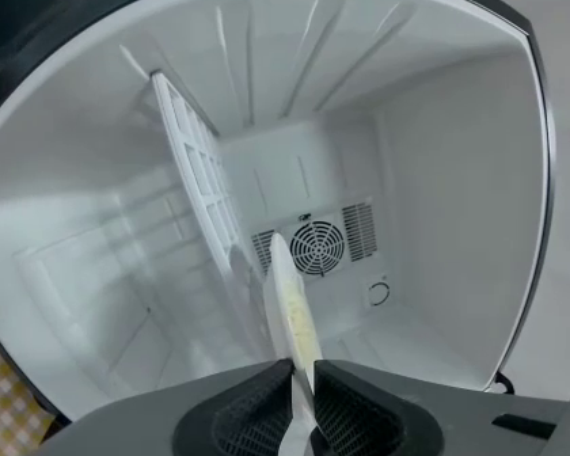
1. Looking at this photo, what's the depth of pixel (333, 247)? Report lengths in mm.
293 mm
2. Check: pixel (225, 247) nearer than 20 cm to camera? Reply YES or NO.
YES
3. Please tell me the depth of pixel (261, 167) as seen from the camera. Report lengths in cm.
26.1 cm
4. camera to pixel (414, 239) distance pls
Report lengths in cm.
26.3 cm
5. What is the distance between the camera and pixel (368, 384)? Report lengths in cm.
6.6 cm
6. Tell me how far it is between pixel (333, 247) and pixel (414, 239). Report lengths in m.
0.120 m
